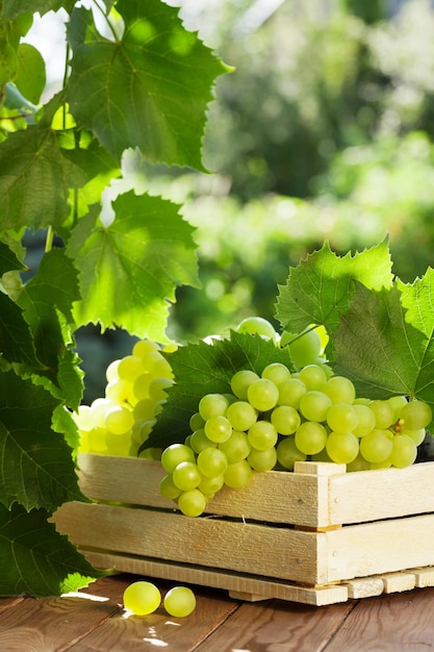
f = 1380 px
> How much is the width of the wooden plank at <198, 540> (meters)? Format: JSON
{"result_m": 0.029}
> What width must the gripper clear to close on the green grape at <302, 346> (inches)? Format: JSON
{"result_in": 1.0}
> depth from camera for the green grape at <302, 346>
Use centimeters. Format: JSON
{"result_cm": 92.4}
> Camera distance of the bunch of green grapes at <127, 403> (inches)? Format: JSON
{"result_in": 38.6}
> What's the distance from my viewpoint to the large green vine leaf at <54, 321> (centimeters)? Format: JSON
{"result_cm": 89.8}
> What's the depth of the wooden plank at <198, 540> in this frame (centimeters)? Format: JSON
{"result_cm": 87.9}
